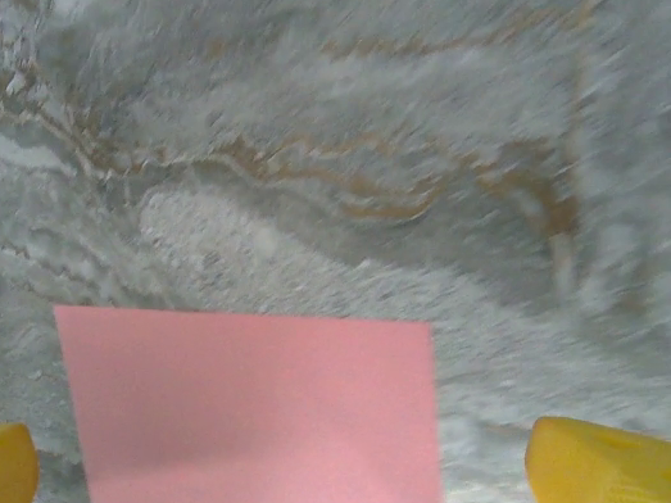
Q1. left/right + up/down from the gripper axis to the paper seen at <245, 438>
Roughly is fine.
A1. left 14 millimeters and down 90 millimeters

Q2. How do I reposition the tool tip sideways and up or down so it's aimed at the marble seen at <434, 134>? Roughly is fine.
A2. right 47 millimeters and up 40 millimeters

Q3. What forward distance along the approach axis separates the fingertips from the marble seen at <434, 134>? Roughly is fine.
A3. 84 millimeters

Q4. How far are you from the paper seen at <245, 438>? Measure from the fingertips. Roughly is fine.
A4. 129 millimeters

